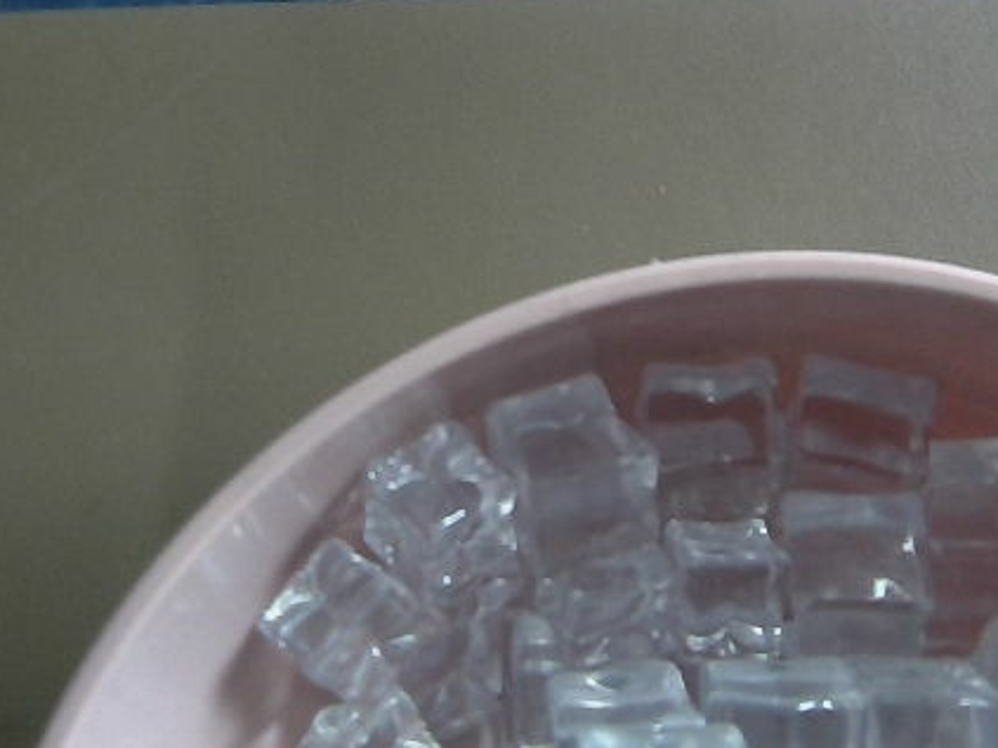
### Does the ice cube at (x=711, y=416) have a width above 0.054 m? True or false?
False.

### In which direction, left or right, would the ice cube at (x=711, y=416) need to slide to be horizontally centred in this wrist-camera image?
left

